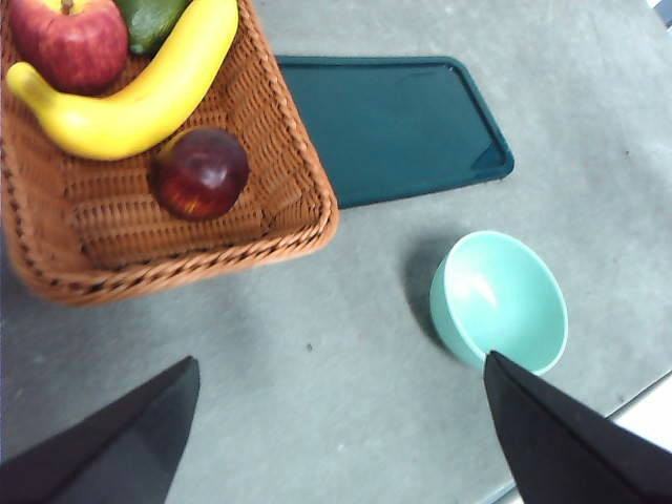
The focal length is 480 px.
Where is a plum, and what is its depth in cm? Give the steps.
Location: (200, 171)
Endpoints: (166, 209), (236, 139)
Apparent span = √((236 − 166)² + (209 − 139)²) = 99 px
Actual span ≈ 6.6 cm
Depth = focal length × actual span / apparent span = 480 × 6.6 / 99 = 32.0 cm
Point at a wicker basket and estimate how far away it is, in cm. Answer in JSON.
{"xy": [289, 226], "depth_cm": 35.1}
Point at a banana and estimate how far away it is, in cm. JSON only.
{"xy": [147, 88], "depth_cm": 32.9}
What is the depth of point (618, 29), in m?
0.812
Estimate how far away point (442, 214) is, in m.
0.469
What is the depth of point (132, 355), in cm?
30.5
